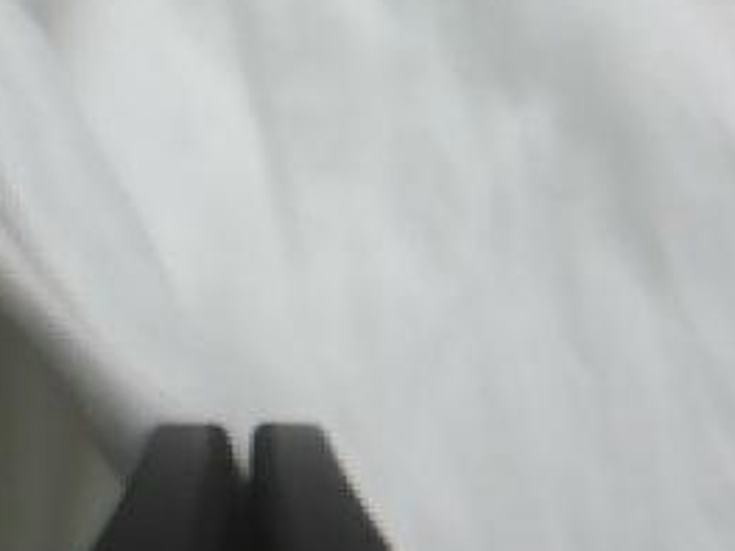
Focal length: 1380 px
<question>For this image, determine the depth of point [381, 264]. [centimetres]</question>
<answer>The camera is 21 centimetres from point [381, 264].</answer>
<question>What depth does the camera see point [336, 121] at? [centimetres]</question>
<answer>I'd estimate 20 centimetres.</answer>
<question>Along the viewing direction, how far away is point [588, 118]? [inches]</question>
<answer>9 inches.</answer>
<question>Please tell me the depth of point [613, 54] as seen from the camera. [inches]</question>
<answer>Roughly 9 inches from the viewpoint.</answer>
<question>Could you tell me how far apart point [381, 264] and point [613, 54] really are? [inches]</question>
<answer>That's roughly 2 inches.</answer>
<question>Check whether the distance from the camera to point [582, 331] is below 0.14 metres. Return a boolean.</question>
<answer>false</answer>
